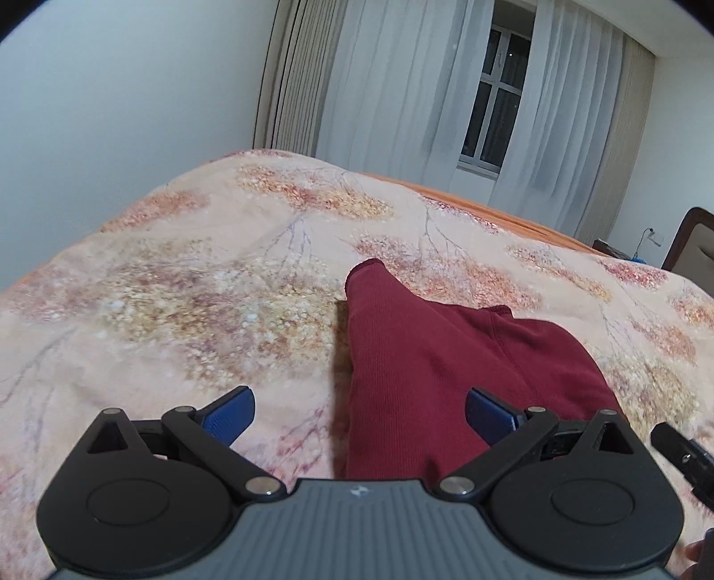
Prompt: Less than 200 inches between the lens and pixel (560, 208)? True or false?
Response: true

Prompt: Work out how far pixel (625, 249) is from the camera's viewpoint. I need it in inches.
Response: Around 82.8 inches.

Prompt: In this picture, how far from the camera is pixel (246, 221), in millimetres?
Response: The depth is 453 millimetres.

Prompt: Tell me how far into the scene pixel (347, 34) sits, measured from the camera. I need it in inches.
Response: Roughly 76.5 inches from the viewpoint.

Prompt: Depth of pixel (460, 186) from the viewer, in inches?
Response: 98.5 inches, roughly.

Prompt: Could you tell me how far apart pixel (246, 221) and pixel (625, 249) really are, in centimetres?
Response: Somewhere around 294.7 centimetres.

